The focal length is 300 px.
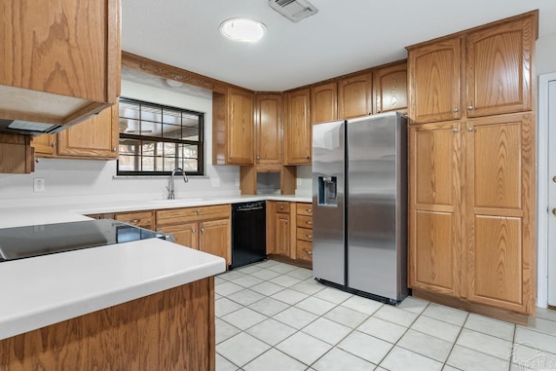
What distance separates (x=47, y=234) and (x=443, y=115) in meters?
2.82

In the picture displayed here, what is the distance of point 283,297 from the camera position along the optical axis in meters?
2.81

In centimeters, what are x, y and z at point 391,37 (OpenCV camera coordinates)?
(97, -126, 258)

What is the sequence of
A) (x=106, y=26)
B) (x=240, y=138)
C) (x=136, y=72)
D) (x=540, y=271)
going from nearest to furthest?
(x=106, y=26), (x=540, y=271), (x=136, y=72), (x=240, y=138)

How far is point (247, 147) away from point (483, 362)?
311cm

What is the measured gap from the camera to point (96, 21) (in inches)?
25.2

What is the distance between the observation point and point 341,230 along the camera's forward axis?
2.96m

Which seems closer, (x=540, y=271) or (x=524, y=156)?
(x=524, y=156)

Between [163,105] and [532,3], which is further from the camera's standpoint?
[163,105]

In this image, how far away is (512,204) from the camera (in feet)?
7.58

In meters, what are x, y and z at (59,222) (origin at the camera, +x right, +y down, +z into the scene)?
(-1.13, 0.19, 1.54)

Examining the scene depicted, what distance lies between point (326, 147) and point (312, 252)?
122cm

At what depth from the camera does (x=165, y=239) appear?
1.24 metres

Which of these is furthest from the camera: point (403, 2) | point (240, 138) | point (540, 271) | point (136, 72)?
point (240, 138)

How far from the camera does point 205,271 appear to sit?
826mm

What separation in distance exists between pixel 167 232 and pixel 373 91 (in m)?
2.57

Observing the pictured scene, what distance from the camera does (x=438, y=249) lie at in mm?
2640

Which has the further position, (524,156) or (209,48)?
(209,48)

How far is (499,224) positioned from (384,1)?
6.06 ft

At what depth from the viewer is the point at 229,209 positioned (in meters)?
3.41

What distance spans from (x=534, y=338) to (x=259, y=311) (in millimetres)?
1936

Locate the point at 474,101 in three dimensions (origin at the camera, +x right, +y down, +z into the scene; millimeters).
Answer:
(1556, -666, 2436)

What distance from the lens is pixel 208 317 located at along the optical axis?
0.87 meters
